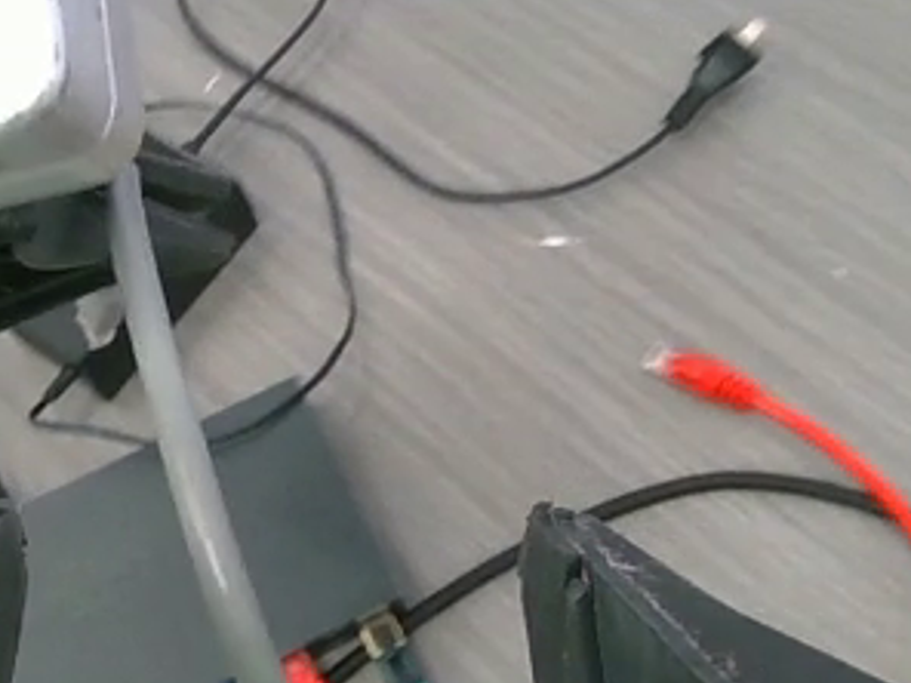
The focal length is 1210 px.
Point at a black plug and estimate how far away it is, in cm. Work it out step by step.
Position in the image: (734, 53)
Endpoints: (664, 123), (764, 22)
Span in pixels = √((764 - 664)² + (123 - 22)²) = 142 px
Actual span ≈ 6.0 cm
Distance = focal length · actual span / span in pixels = 1210 · 6.0 / 142 = 51.1 cm
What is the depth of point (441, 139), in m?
0.535
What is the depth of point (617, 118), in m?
0.521
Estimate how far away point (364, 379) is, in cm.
49.1
